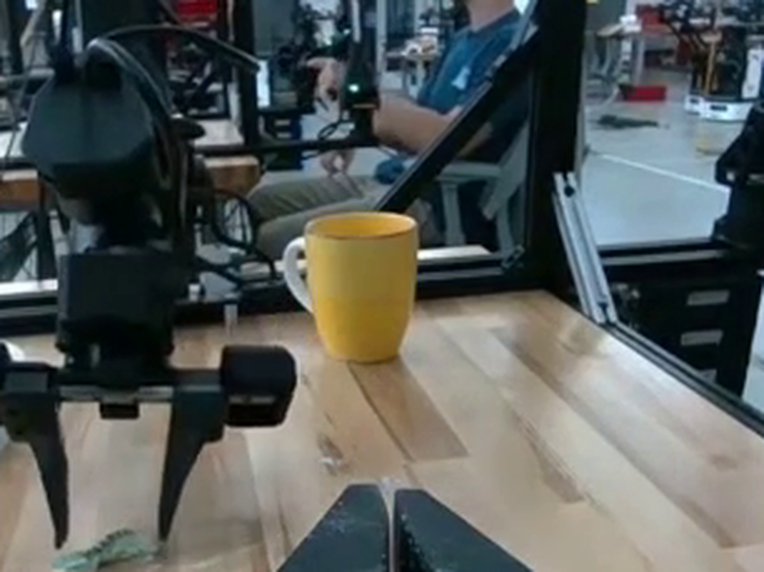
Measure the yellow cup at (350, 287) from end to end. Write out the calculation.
Physical span ≈ 11.5 cm
Edges: (350, 213), (350, 360)
Span in the image = 360 - 213 = 147 px
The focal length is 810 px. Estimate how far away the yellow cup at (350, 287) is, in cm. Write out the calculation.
Distance = focal length × physical span / span in the image = 810 × 11.5 / 147 = 63.4 cm
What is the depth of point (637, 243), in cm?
78.9
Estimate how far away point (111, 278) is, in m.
0.385
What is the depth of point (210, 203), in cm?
75.6
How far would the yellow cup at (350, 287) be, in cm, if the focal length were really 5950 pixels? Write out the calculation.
Distance = focal length × physical span / span in the image = 5950 × 11.5 / 147 = 465.5 cm
